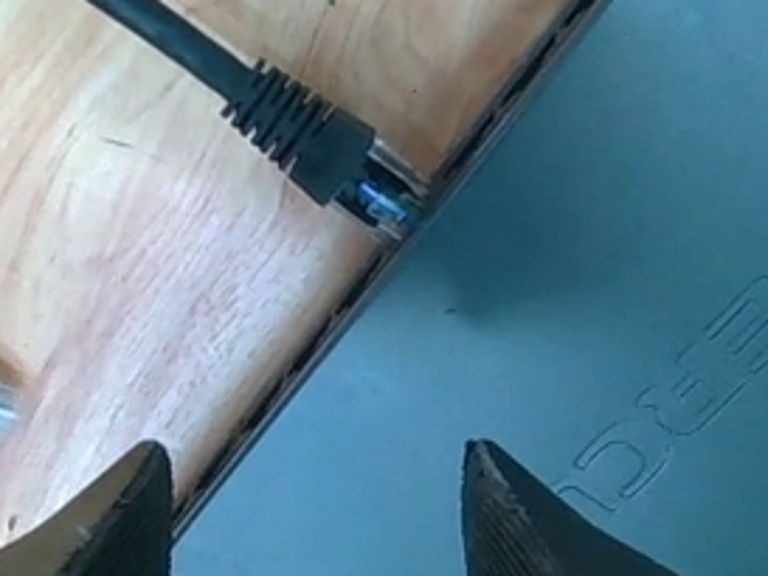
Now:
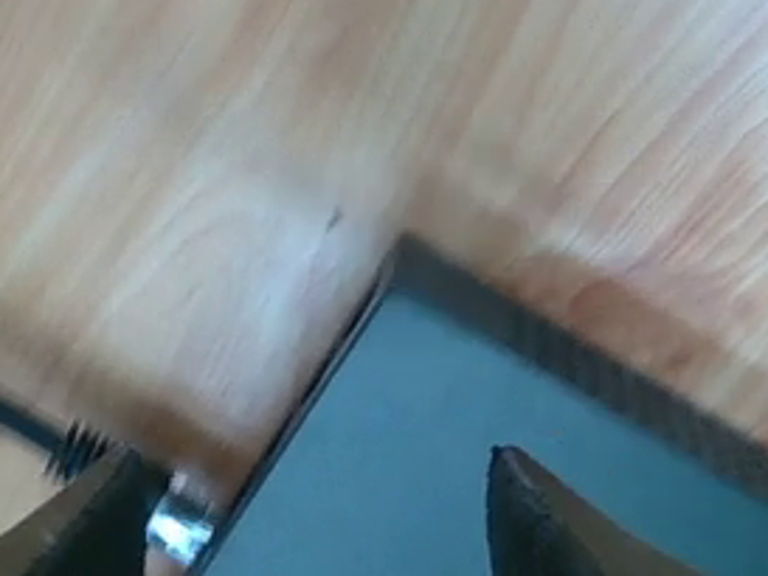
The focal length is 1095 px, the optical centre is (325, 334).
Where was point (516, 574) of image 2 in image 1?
on the gripper
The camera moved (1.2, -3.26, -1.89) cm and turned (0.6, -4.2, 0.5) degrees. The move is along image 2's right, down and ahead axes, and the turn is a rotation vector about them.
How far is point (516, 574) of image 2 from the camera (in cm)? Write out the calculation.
In image 1: it moves with the camera, so can't triangulate
Estimated depth: about 13.6 cm
